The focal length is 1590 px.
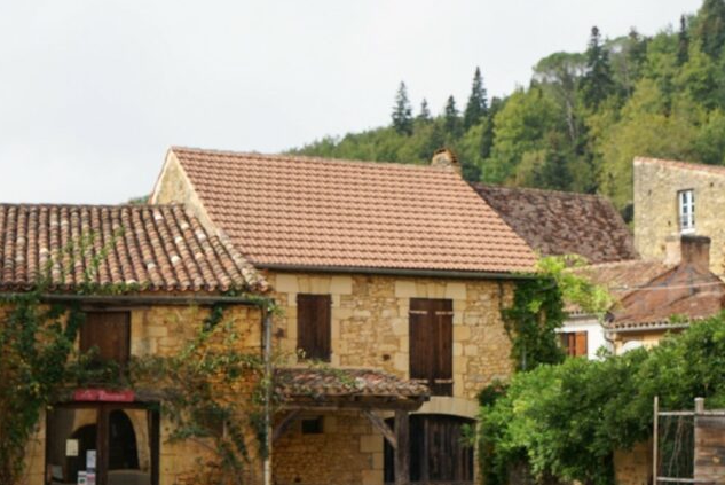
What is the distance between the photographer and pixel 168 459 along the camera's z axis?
2406cm

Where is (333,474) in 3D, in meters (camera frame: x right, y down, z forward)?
(-0.47, 3.83, 26.25)

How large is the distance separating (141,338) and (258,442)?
2373 millimetres

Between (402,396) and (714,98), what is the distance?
5881 centimetres

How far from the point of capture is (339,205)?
1132 inches

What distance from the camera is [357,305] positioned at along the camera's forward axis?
26.6m

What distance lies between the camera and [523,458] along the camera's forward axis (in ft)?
86.7

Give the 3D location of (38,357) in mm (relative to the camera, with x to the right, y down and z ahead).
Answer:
(-4771, 1687, 23495)

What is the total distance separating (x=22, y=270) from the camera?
957 inches

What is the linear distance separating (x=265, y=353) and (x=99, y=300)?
2633 mm

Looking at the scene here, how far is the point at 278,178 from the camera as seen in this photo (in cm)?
2922

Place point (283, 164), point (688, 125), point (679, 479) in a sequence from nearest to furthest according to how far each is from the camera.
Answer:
point (679, 479)
point (283, 164)
point (688, 125)

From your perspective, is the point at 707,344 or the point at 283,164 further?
the point at 283,164

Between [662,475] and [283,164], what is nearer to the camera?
[662,475]

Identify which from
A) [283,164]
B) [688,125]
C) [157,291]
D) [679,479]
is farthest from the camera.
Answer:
[688,125]

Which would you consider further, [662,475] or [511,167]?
[511,167]

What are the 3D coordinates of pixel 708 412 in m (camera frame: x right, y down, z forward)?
(4.13, 2.03, 18.89)

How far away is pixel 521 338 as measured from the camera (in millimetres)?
27619

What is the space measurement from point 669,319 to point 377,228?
625 cm

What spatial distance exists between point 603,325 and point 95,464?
13001 mm

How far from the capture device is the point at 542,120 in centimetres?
7780

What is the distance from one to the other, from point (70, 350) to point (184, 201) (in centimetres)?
565

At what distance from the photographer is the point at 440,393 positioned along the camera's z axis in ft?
88.5
